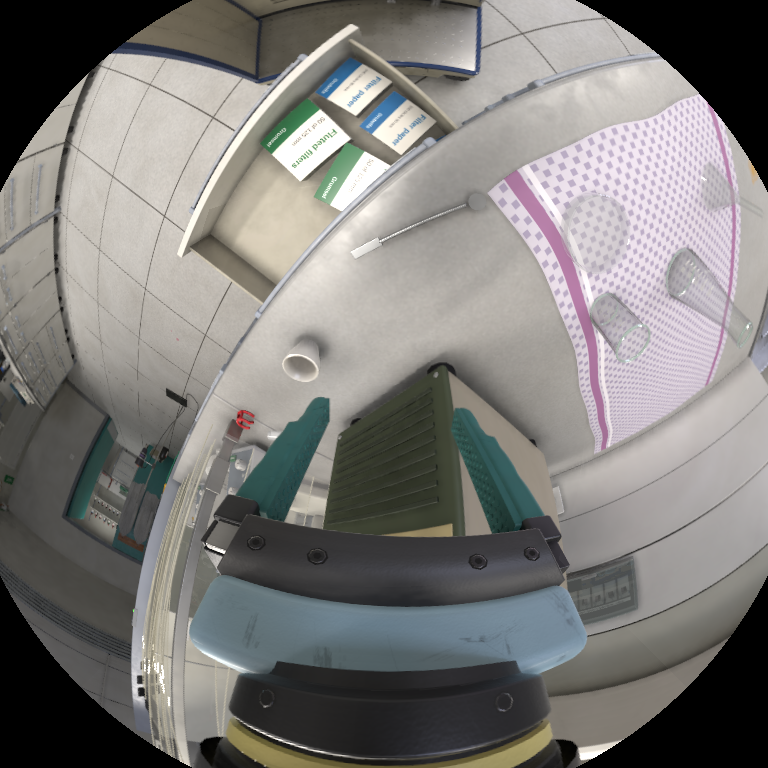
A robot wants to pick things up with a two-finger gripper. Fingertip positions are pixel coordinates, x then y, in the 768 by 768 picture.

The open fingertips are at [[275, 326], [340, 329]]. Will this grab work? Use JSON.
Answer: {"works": false, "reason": "slips"}

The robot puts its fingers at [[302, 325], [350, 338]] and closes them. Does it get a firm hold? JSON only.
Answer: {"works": false, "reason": "misses"}

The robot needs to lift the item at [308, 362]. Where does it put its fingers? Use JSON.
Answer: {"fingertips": [[283, 342], [330, 361]]}

